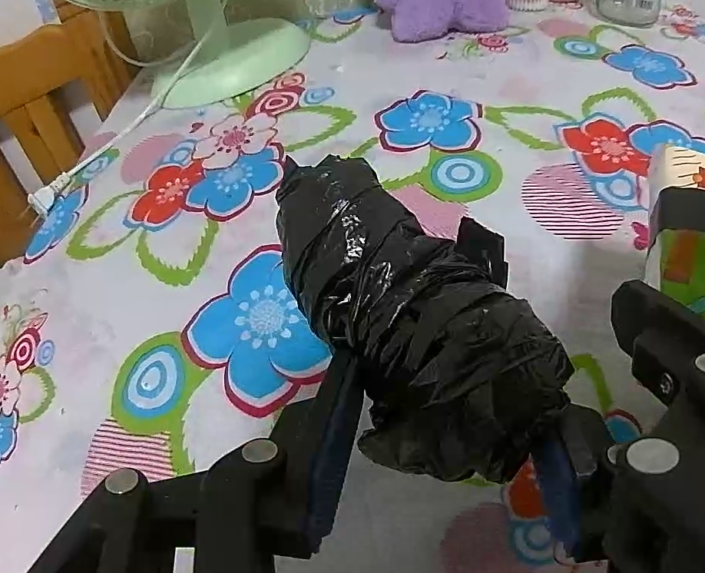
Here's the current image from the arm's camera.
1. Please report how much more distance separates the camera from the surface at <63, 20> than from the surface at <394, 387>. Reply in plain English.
Compared with the surface at <394, 387>, the surface at <63, 20> is farther from the lens by 32.5 cm.
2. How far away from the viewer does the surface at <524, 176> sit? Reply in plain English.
Looking through the camera, the surface at <524, 176> is about 25.5 cm away.
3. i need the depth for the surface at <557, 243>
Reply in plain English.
The depth of the surface at <557, 243> is 22.0 cm.
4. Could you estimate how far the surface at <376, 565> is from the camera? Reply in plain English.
The estimated depth of the surface at <376, 565> from the camera is 14.7 cm.
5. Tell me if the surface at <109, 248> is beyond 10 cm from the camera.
Yep
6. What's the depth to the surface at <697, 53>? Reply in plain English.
The camera sees the surface at <697, 53> at a depth of 32.9 cm.
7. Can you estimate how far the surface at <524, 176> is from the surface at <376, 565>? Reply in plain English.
Between the surface at <376, 565> and the surface at <524, 176>, the distance is 21.7 cm.
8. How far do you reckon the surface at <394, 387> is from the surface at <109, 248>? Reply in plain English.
A string stretched from the surface at <394, 387> to the surface at <109, 248> would measure 25.7 cm.
